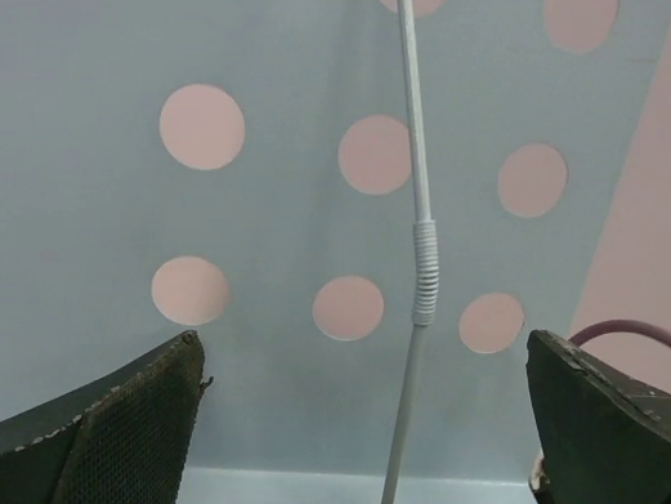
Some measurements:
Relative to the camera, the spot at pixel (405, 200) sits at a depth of 14.6 centimeters.
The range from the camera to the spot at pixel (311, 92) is 13.3 centimeters.
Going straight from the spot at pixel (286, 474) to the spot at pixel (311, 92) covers 10.8 centimeters.
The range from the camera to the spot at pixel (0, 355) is 14.7 centimeters.
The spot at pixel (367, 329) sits 15.5 centimeters from the camera.
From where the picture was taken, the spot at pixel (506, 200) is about 14.7 centimeters away.
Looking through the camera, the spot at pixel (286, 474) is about 16.4 centimeters away.
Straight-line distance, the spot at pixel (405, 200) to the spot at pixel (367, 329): 3.7 centimeters.
